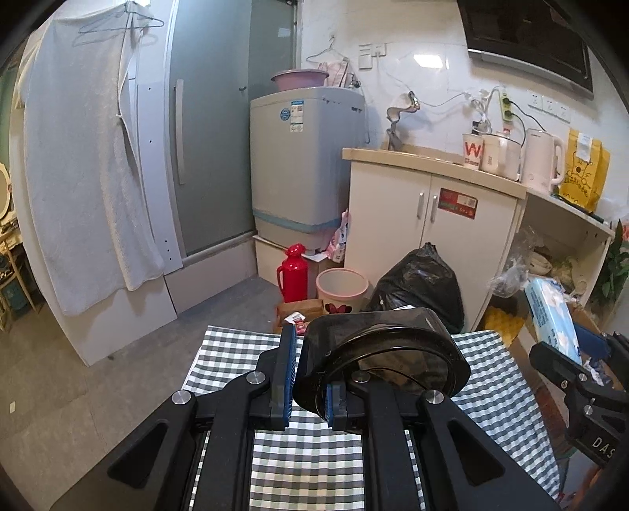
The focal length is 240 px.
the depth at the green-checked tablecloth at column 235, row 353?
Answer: Measured from the camera, the green-checked tablecloth at column 235, row 353 is 360 millimetres away.
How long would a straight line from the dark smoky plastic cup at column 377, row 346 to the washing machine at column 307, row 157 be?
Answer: distance from the dark smoky plastic cup at column 377, row 346 to the washing machine at column 307, row 157 is roughly 987 millimetres
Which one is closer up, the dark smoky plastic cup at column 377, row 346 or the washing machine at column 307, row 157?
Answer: Of the dark smoky plastic cup at column 377, row 346 and the washing machine at column 307, row 157, the lower depth value goes to the dark smoky plastic cup.
